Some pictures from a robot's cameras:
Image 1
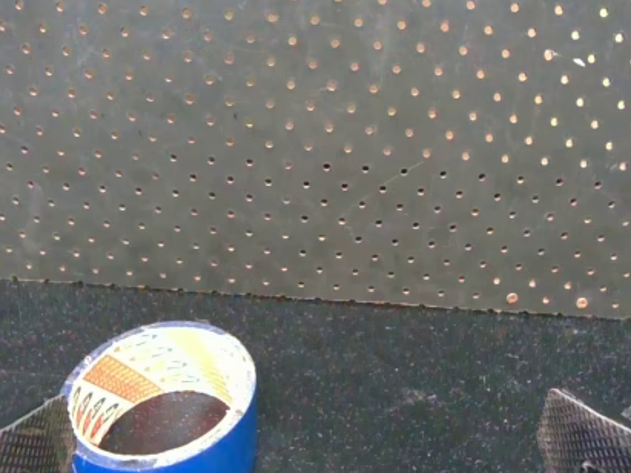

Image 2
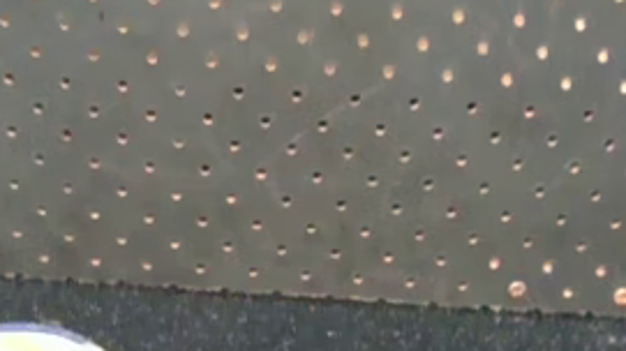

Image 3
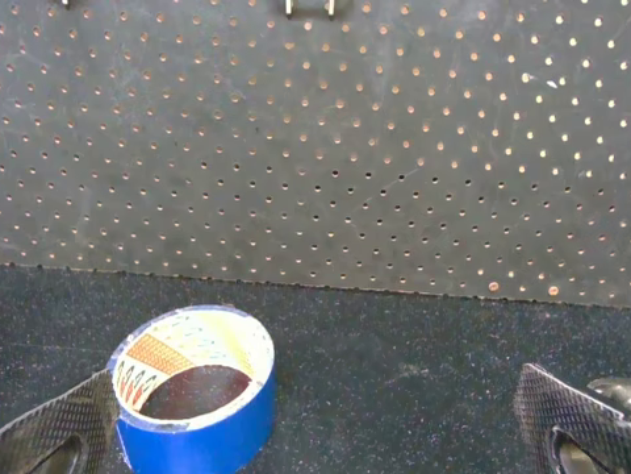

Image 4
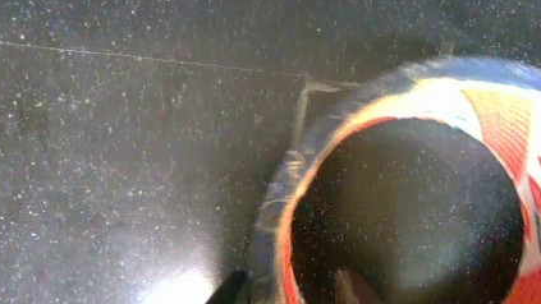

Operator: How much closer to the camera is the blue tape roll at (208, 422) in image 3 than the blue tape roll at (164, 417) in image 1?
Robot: 74 mm
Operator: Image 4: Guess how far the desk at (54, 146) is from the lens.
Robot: 148 mm
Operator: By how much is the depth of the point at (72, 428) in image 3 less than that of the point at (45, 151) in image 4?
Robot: 69 mm
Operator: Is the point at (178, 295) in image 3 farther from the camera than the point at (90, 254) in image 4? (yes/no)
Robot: yes
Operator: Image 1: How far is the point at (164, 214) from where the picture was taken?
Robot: 354 mm
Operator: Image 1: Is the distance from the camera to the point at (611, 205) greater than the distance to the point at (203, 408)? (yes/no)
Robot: yes
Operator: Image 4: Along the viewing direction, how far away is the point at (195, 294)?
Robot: 139 mm
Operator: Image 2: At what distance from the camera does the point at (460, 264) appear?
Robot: 374 mm
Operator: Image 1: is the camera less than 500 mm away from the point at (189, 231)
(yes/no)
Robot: yes
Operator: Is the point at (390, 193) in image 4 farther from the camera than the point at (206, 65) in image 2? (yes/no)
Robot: no
